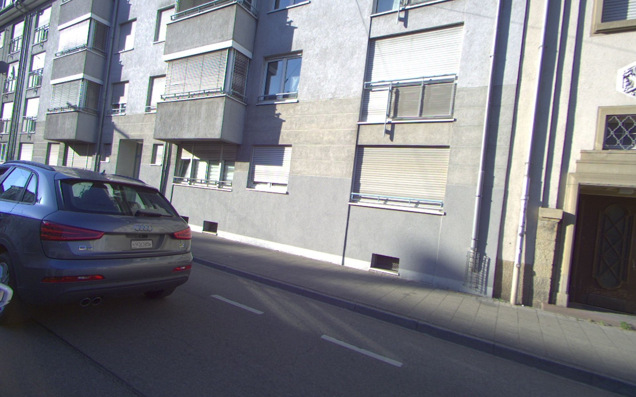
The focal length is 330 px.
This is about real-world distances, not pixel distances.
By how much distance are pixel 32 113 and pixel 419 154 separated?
78.8ft

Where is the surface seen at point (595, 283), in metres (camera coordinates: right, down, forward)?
(5.44, 1.44, 6.44)

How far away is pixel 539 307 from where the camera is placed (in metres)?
6.19

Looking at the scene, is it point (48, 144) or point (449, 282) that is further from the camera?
point (48, 144)

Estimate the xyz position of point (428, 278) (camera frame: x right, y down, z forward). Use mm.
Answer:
(2423, 1525, 7241)

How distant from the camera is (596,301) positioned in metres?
6.42

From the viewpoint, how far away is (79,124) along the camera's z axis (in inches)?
589

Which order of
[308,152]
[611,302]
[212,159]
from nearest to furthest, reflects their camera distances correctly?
1. [611,302]
2. [308,152]
3. [212,159]

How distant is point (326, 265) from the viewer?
829 centimetres

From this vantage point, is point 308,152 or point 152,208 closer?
point 152,208

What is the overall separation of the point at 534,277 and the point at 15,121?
28896 mm

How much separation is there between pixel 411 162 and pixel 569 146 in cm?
299

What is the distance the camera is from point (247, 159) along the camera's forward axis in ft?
34.0

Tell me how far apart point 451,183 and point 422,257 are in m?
1.72

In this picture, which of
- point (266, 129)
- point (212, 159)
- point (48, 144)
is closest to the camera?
point (266, 129)

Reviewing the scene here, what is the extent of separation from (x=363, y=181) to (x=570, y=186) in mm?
4215

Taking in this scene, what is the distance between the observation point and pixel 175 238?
11.0 ft

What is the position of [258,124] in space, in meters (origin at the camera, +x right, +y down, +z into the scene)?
(-1.91, -2.50, 10.22)

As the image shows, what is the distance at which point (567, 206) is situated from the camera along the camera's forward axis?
6186 mm

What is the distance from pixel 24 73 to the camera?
21.1m

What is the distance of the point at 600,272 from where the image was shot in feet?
21.0

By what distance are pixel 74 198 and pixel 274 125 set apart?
7253 millimetres

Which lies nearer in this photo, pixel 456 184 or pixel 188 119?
pixel 456 184
